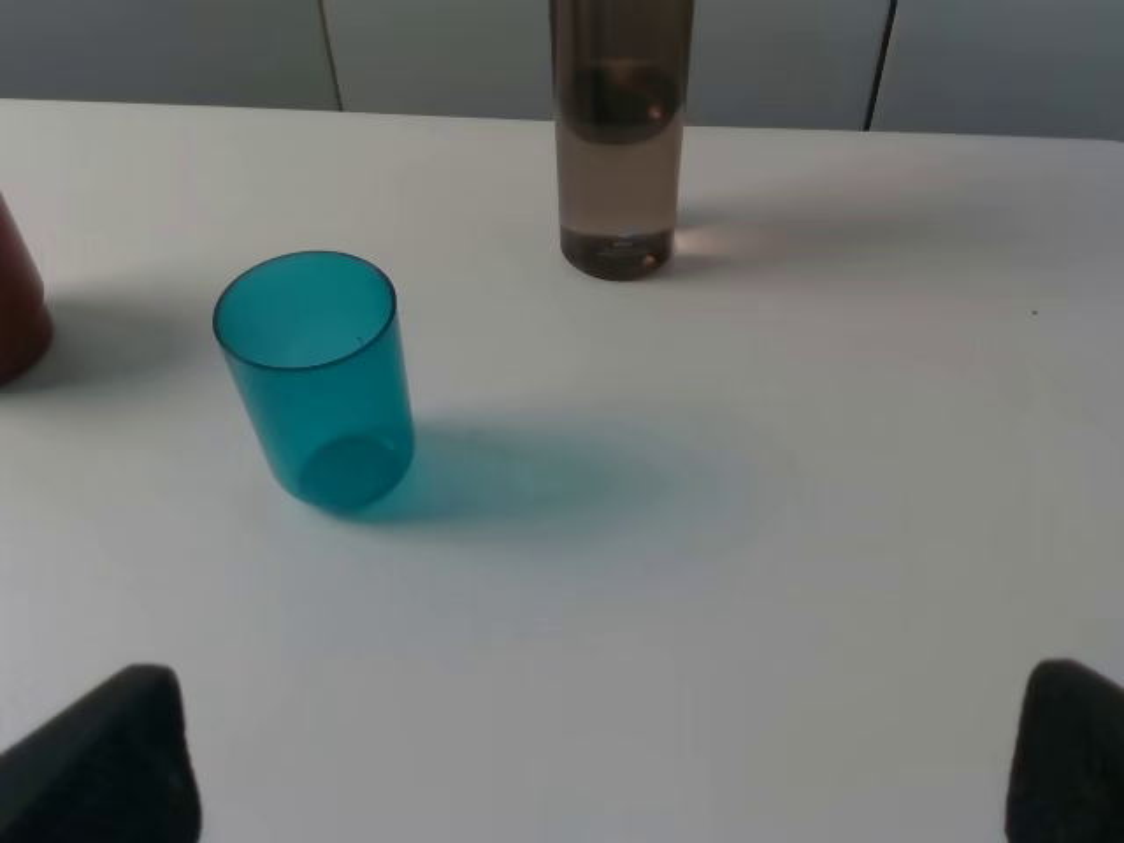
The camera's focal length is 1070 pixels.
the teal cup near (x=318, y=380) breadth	6.4 cm
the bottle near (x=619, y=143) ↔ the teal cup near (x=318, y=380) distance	20.3 cm
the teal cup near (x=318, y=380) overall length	11.1 cm
